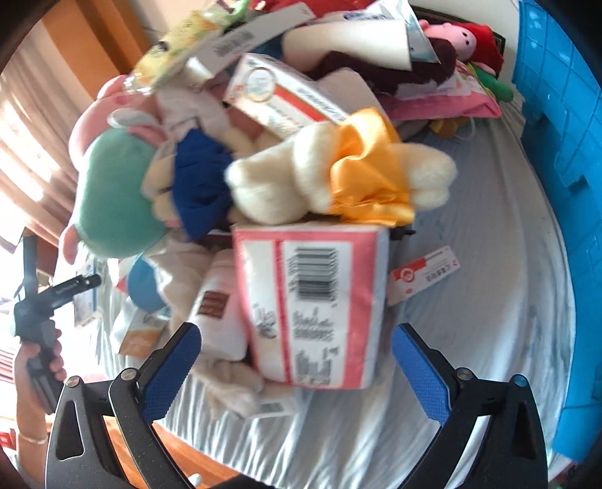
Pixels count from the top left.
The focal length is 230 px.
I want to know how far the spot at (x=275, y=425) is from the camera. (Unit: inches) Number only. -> 6.3
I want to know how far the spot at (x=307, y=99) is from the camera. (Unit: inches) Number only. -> 4.4
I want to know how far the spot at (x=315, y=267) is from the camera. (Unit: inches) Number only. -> 4.8
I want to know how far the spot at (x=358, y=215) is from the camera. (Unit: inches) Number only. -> 4.3
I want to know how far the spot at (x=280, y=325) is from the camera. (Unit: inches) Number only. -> 5.4
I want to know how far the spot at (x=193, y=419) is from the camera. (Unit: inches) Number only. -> 6.5
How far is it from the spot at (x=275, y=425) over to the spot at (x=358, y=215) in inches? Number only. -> 7.1
